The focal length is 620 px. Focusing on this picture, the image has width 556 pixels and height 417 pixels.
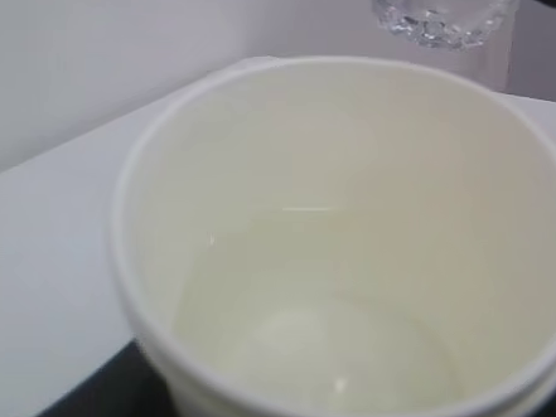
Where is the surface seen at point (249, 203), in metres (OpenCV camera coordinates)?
(-0.006, -0.001, 0.125)

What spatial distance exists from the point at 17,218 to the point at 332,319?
301 mm

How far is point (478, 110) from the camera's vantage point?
0.107m

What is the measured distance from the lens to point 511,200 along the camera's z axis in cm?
10.5

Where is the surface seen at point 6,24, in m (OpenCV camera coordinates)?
(-0.177, -0.121, 0.423)

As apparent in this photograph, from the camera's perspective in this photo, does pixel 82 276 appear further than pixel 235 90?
Yes

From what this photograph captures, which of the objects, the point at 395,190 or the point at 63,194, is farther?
the point at 63,194

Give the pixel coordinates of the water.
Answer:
[328,358]

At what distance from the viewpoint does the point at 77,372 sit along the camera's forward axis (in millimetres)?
276

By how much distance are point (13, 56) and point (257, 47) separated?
0.896 feet

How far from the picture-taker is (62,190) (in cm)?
42.0

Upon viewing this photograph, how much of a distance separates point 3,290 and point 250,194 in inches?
9.79

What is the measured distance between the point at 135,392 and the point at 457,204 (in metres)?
0.067

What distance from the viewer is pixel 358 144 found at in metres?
0.123

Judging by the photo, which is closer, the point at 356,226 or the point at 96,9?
the point at 356,226

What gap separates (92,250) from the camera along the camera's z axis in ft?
1.175

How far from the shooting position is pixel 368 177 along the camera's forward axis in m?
0.127

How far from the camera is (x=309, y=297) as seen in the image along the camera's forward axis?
0.467 ft
